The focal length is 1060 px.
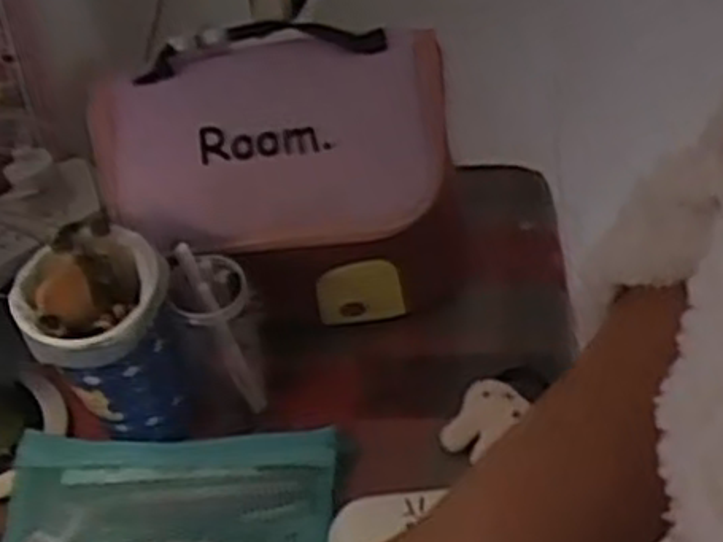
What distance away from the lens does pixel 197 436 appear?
70.9cm

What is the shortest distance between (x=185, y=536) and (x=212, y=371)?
10.4cm

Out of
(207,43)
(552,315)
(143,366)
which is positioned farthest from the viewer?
(552,315)

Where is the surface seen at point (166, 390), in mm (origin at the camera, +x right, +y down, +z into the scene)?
(-124, 75, 674)

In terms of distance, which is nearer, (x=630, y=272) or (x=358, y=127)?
(x=630, y=272)

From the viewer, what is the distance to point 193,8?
4.873 ft

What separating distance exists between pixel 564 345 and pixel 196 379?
0.260 meters

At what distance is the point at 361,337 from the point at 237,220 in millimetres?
143

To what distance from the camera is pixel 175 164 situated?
2.165 ft

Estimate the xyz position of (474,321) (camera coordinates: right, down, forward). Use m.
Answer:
(0.083, 0.037, 0.776)

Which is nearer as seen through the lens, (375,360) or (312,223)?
(312,223)

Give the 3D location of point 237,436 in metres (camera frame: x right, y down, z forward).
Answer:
(-0.082, 0.110, 0.705)

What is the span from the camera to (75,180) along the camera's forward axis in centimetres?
84.0

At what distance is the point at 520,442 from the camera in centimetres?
31.5

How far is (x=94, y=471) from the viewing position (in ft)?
2.230

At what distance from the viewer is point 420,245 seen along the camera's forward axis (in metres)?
0.789

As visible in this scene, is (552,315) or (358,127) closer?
(358,127)

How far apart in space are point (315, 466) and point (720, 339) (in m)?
0.510

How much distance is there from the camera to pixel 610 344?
0.335m

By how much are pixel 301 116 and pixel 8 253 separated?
269 millimetres

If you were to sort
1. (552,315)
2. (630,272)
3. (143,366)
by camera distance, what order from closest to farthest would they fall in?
1. (630,272)
2. (143,366)
3. (552,315)

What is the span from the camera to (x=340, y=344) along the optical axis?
75.8cm

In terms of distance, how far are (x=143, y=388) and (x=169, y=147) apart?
0.151 m
